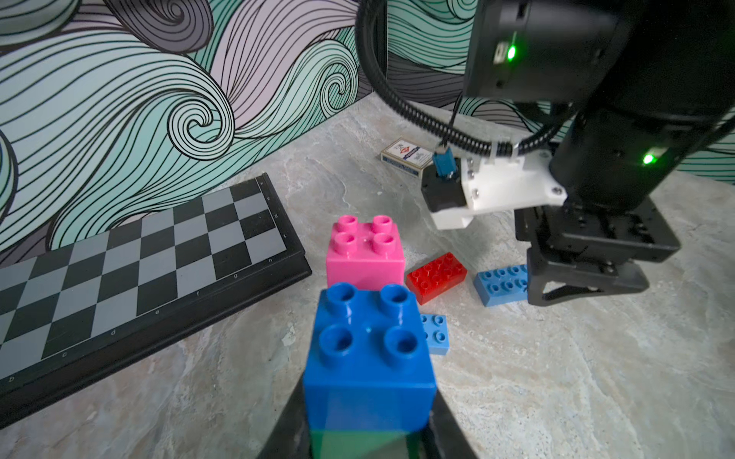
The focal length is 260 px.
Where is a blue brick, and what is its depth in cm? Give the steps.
Pixel: (370, 342)
Edges: (308, 356), (430, 359)
Apparent size = sqrt((430 - 308)^2 + (359 - 356)^2) = 122 px
Physical size ≈ 3.2 cm
Depth = focal length * physical size / apparent size = 260 * 3.2 / 122 = 6.8 cm
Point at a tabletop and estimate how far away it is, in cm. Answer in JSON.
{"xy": [557, 378], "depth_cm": 23.9}
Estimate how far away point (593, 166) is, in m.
0.157
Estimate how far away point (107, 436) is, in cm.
23.3
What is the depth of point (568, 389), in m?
0.233
